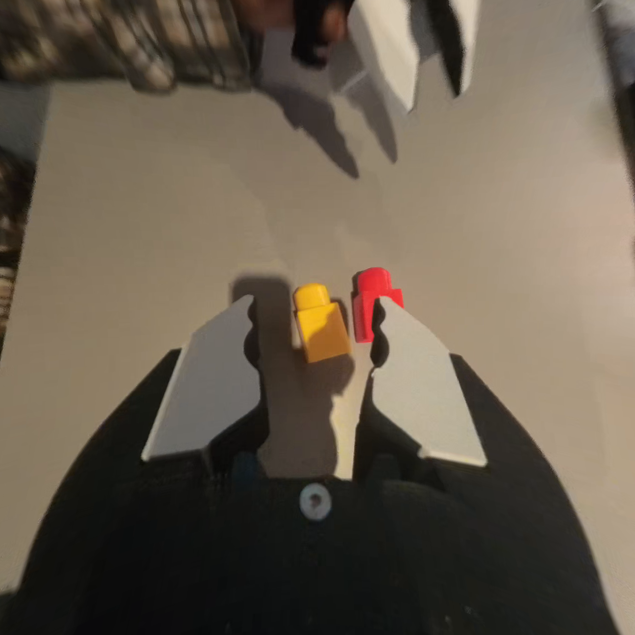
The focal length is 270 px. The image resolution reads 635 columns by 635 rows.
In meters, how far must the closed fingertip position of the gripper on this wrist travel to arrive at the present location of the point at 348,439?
0.128

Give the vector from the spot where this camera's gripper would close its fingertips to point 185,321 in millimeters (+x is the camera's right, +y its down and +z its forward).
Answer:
(-106, 13, 70)

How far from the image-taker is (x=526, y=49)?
1.006 feet

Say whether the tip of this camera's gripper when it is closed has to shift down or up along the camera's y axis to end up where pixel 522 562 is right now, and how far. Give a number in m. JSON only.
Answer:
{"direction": "down", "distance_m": 0.049}

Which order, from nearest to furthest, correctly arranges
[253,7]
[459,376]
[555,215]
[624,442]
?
1. [459,376]
2. [253,7]
3. [624,442]
4. [555,215]

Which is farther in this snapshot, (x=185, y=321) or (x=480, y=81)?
(x=480, y=81)

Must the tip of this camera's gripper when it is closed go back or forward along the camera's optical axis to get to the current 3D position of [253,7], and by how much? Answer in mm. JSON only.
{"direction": "forward", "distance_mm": 56}

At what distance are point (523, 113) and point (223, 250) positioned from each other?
13.84 inches

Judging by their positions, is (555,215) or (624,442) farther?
(555,215)

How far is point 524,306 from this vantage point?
0.250 metres

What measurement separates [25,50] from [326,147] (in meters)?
0.269

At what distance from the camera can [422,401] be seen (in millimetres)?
73

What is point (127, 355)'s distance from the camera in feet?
0.671

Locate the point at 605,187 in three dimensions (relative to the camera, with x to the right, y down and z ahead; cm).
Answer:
(30.9, -13.9, 28.5)

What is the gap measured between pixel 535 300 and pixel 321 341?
215 mm

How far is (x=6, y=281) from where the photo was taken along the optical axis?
23.7 cm

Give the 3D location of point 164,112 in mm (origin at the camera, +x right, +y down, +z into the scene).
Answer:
(-139, -187, 243)

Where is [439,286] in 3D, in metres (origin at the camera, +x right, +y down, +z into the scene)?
(0.112, -0.029, 0.244)

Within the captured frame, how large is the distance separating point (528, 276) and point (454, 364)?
23.9cm

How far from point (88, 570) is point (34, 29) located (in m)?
0.372

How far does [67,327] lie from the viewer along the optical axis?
203 mm

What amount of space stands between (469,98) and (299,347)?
0.321 m

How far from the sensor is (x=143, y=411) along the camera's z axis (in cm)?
6.9

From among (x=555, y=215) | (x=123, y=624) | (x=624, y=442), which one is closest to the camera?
(x=123, y=624)

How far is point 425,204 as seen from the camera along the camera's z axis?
258 millimetres

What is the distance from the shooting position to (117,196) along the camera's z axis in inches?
8.86

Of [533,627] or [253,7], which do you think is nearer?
[533,627]
